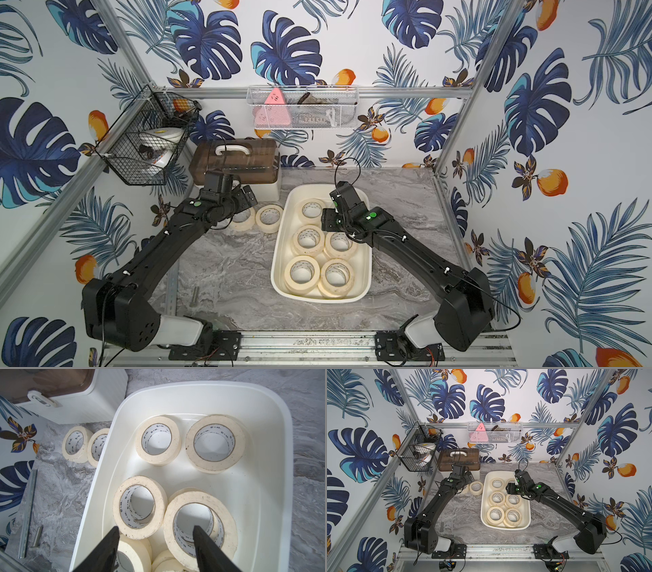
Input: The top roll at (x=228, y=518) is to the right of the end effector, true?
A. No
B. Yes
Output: B
